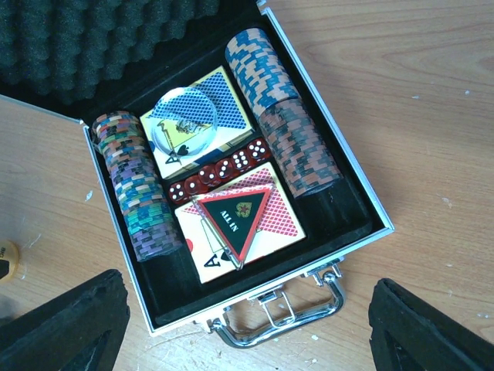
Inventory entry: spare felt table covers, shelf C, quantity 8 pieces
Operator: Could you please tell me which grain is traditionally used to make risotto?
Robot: Rice, such as Arborio.
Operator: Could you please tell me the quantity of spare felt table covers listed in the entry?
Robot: The entry lists 8 pieces.
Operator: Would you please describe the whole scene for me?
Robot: An open case with a metal handle rests on a wooden surface, with dark foam lining its lid. Inside are stacks of poker chips, decks of playing cards, a row of dice, a clear disc and a triangular marker. Two dark gripper fingers are visible at the bottom corners.
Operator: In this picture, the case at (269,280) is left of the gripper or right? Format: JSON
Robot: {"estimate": "right"}
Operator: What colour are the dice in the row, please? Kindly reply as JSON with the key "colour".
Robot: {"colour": "red"}
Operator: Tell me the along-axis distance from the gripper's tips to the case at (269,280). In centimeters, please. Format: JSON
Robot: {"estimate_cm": 9.4}
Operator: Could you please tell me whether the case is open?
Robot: Yes, it is open.
